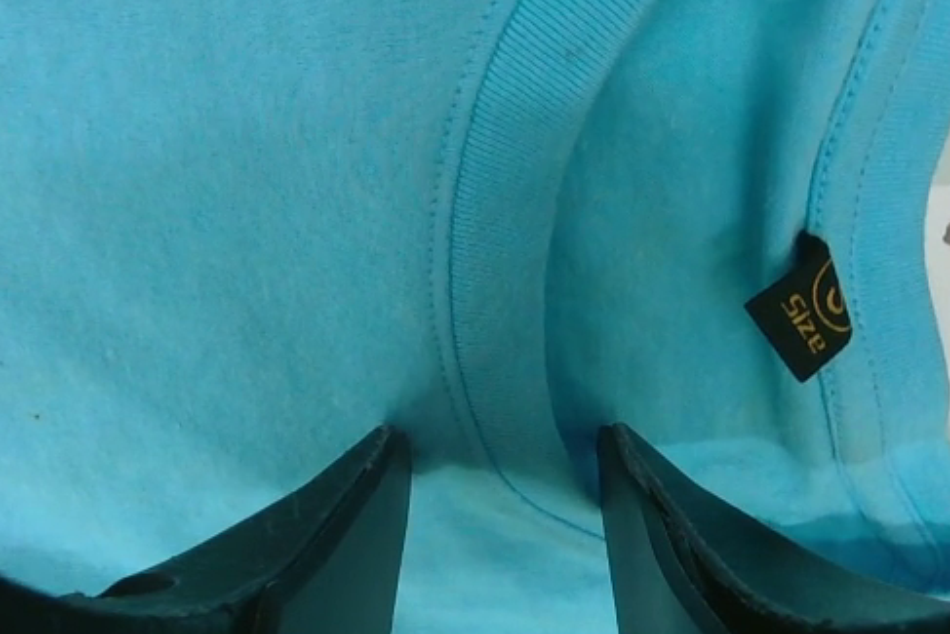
sideways alignment to the turquoise cloth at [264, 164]: Left by 4 cm
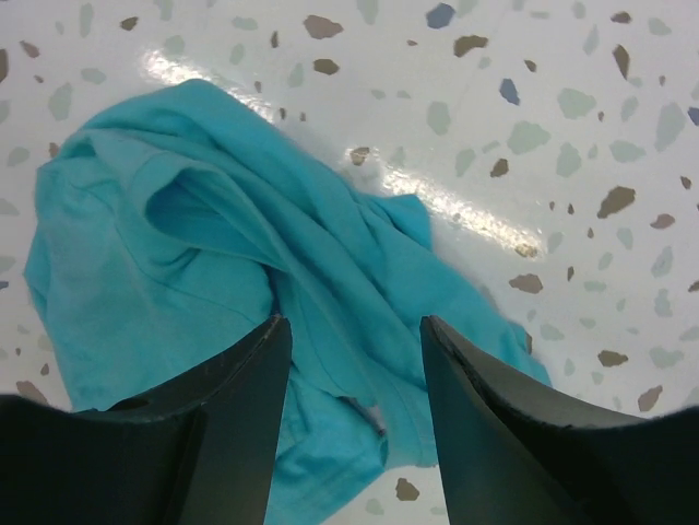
sideways alignment to the turquoise fabric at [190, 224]: Left by 8 cm
